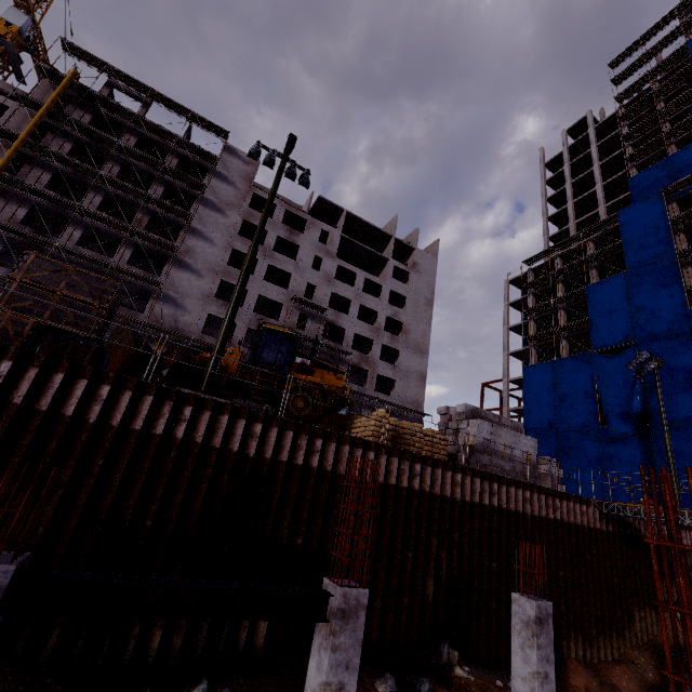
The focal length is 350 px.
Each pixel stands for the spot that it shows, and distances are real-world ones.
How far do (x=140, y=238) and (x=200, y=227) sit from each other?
19.4ft

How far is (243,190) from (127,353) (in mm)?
32572

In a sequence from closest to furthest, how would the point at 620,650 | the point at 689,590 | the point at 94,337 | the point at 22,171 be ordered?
the point at 689,590 < the point at 94,337 < the point at 620,650 < the point at 22,171

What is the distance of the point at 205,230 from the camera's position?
36.2 metres

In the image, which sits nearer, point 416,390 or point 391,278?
point 416,390

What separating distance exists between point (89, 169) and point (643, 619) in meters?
49.1

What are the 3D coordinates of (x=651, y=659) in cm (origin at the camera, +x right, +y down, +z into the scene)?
(1303, 1335, 1476)

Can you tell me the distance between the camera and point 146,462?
8.68m

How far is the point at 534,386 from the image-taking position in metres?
40.6

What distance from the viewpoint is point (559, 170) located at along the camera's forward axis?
5638 cm

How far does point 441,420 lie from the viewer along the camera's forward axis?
57.4 feet

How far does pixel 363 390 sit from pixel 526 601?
32.4 meters

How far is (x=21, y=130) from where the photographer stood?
100 ft

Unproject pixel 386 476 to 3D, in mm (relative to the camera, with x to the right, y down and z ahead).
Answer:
(1399, 4495, 11938)

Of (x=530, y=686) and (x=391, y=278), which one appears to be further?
(x=391, y=278)

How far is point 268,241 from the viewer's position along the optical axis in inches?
1549

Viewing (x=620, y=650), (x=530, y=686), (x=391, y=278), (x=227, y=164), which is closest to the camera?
(x=530, y=686)

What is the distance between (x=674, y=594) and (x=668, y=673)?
24158 mm

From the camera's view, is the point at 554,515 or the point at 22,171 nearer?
the point at 554,515

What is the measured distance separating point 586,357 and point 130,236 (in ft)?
154

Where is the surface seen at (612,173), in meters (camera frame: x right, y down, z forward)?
(39.24, -25.39, 50.94)

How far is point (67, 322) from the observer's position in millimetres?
9453

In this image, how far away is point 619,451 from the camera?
31.1 meters
